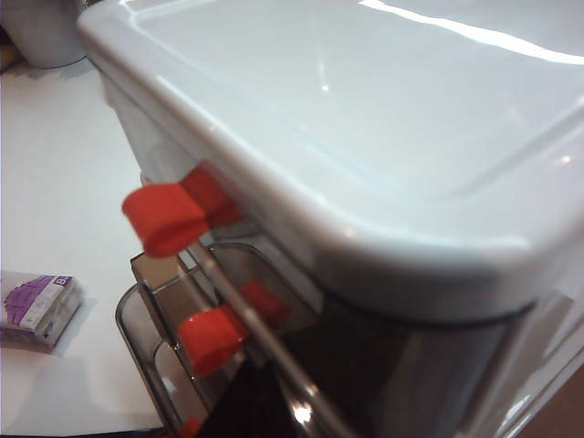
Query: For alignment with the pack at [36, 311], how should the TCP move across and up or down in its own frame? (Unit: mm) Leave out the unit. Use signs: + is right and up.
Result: (-189, -141)
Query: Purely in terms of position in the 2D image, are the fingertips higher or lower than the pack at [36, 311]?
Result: lower
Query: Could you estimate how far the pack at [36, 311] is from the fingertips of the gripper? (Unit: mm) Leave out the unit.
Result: 286
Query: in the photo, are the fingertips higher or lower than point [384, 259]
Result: lower
